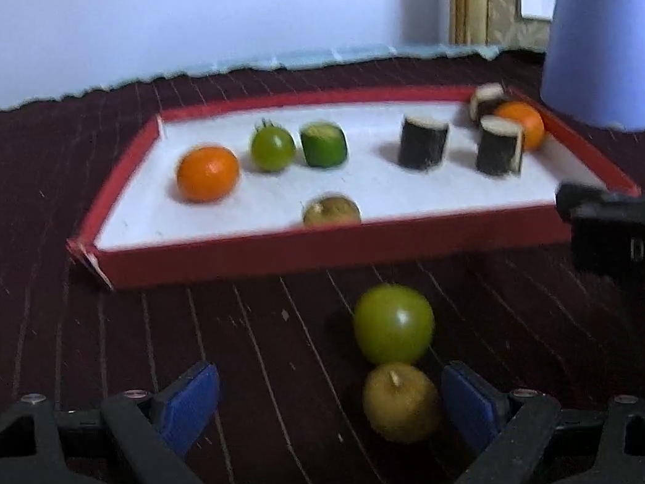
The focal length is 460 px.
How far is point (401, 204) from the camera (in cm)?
28.7
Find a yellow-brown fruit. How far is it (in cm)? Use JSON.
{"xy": [401, 401], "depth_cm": 15.0}
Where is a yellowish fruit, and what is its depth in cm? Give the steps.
Pixel: (332, 211)
Opposite edges: (302, 213), (358, 208)
Span in pixels = √((358 − 302)² + (213 − 208)²) = 56 px
Physical span ≈ 3.0 cm
Depth = focal length × physical span / span in pixels = 460 × 3.0 / 56 = 24.6 cm
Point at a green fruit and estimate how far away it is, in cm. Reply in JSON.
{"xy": [393, 322], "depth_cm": 17.5}
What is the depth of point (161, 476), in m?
0.066
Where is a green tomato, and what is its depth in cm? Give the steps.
Pixel: (273, 148)
Opposite edges: (262, 171), (282, 127)
Span in pixels = √((282 − 262)² + (171 − 127)²) = 48 px
Physical span ≈ 3.4 cm
Depth = focal length × physical span / span in pixels = 460 × 3.4 / 48 = 32.6 cm
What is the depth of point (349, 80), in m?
0.511
